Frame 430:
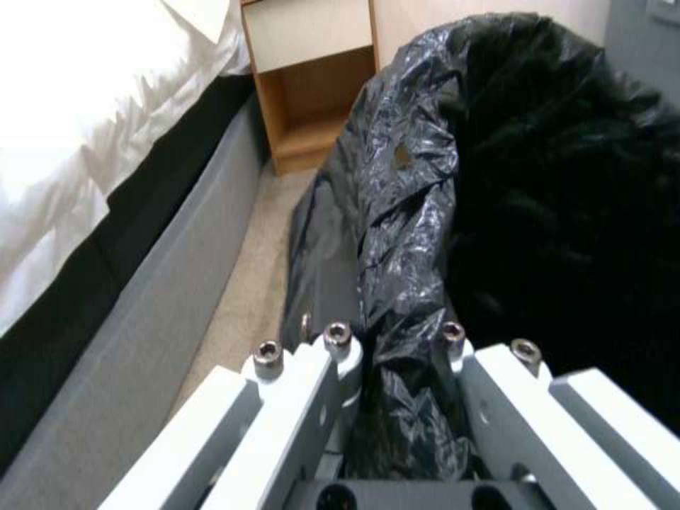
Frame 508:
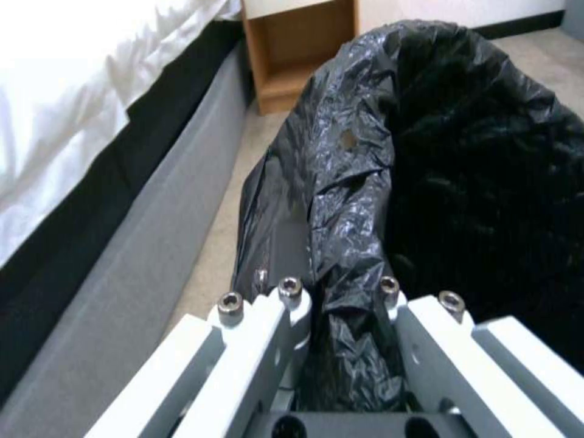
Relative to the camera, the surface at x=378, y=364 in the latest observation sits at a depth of 9 centimetres.
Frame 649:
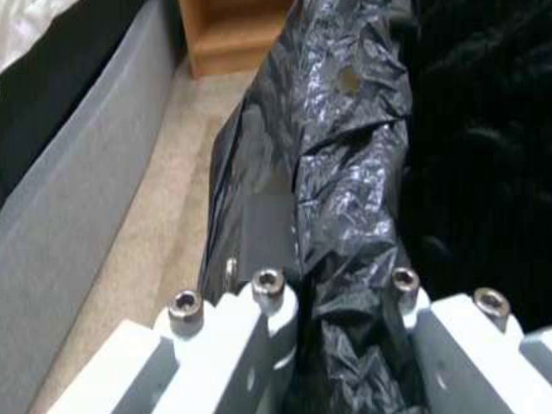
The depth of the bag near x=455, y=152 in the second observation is 18 centimetres.
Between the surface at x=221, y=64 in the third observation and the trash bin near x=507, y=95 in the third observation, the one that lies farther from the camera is the surface at x=221, y=64 in the third observation.
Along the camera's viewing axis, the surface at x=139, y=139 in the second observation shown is 58 centimetres out.
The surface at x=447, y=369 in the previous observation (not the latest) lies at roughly 7 centimetres from the camera.
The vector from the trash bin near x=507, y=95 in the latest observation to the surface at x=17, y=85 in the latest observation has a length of 63 centimetres.
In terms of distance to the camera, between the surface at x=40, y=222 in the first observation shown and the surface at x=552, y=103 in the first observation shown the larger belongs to the surface at x=40, y=222 in the first observation shown.
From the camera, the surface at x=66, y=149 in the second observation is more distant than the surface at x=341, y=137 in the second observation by 25 centimetres.
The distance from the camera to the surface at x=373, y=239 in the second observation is 10 centimetres.
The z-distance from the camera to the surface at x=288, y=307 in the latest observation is 9 centimetres.
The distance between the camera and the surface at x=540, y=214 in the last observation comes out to 21 centimetres.
